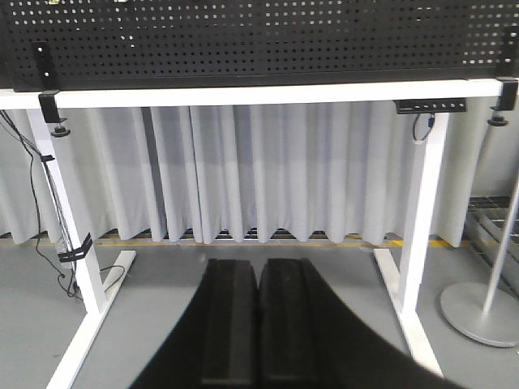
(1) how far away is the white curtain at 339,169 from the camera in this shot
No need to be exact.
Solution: 1616 millimeters
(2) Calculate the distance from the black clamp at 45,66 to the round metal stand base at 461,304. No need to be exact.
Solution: 1405 millimeters
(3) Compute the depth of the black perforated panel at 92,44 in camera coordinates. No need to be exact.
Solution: 760 millimeters
